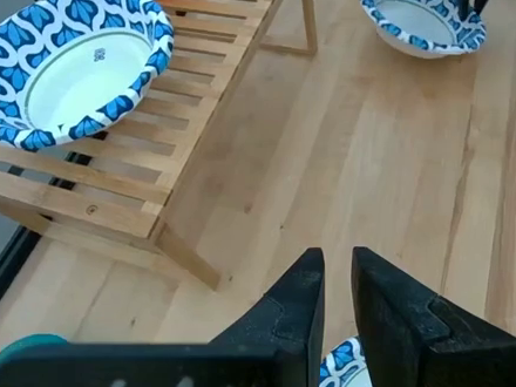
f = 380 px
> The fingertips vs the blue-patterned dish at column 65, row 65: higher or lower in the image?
Lower
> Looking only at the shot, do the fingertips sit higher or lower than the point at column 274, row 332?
Higher
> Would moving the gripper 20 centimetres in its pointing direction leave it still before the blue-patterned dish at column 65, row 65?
Yes
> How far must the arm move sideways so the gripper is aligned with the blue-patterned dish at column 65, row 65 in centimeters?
25.1 to the left
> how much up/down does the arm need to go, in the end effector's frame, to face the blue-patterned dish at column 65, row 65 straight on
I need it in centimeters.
5.7 up
